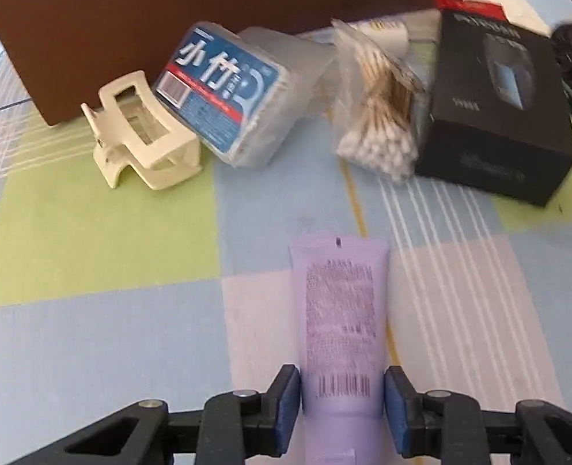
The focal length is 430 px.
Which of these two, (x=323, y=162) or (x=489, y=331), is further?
(x=323, y=162)

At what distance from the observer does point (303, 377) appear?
0.477 feet

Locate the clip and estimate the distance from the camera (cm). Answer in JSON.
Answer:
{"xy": [140, 140], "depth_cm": 21.3}

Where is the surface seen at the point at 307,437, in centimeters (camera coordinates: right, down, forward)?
(0.6, 7.0, 13.5)

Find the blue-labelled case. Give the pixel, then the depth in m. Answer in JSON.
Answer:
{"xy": [232, 94], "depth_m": 0.210}

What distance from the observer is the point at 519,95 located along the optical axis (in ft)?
0.65

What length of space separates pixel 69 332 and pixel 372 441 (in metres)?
0.15

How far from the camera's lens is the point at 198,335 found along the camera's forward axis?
18.5cm

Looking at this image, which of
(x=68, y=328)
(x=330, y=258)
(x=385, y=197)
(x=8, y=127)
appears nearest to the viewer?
(x=330, y=258)

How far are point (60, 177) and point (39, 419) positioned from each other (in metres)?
0.14

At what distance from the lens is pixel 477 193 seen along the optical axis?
0.715ft

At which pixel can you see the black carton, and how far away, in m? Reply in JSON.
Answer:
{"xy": [497, 100], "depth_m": 0.194}

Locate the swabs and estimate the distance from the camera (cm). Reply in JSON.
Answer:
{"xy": [382, 106], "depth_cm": 20.7}

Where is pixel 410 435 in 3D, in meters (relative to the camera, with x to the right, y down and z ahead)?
(0.030, 0.050, 0.094)

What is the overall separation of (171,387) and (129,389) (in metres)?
0.02

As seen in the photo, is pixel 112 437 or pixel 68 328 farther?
pixel 68 328

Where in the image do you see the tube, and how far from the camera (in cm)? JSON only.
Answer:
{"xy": [341, 331], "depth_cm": 14.8}

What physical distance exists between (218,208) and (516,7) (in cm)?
33.6

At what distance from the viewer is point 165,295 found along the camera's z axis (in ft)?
0.64

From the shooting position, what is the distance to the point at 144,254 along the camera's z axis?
0.21m

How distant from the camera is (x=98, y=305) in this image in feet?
0.64

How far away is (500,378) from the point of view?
0.17 meters
